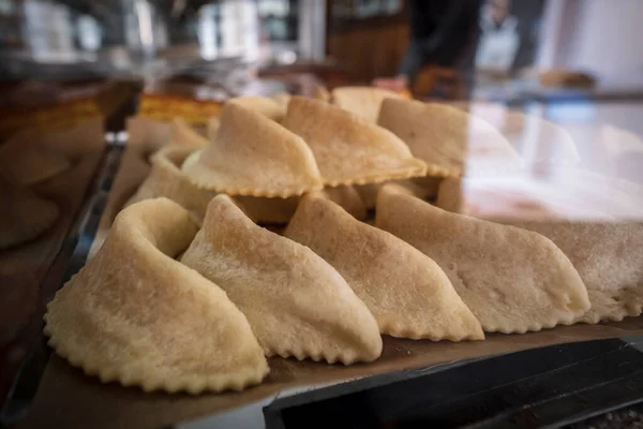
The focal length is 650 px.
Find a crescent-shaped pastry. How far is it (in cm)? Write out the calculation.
Pixel: (152, 312)
Edges: (86, 265), (255, 383)
Size in the image = √((255 − 86)² + (383 − 265)²) = 206 px
Physical size ≈ 9.5 cm
Distance from the camera = focal length × physical size ÷ size in the image = 650 × 9.5 ÷ 206 = 30.0 cm
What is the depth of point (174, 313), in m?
0.295
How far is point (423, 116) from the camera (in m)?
0.444
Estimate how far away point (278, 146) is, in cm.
40.1
